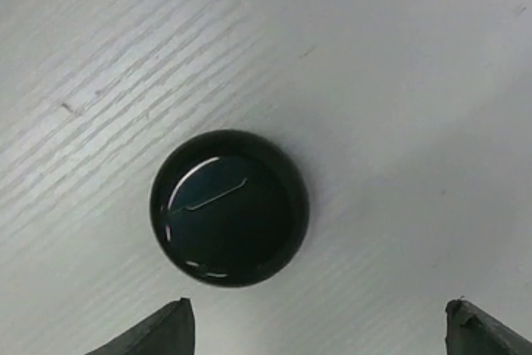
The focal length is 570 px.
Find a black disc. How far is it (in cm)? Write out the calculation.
Location: (230, 209)
Endpoints: (174, 152), (284, 263)
Apparent size = sqrt((284 - 174)^2 + (263 - 152)^2) = 156 px
Physical size ≈ 4.7 cm
Distance from the camera = focal length * physical size / apparent size = 570 * 4.7 / 156 = 17.2 cm
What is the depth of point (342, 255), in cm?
19.3
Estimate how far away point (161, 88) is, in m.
0.180
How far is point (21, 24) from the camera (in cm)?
17.4
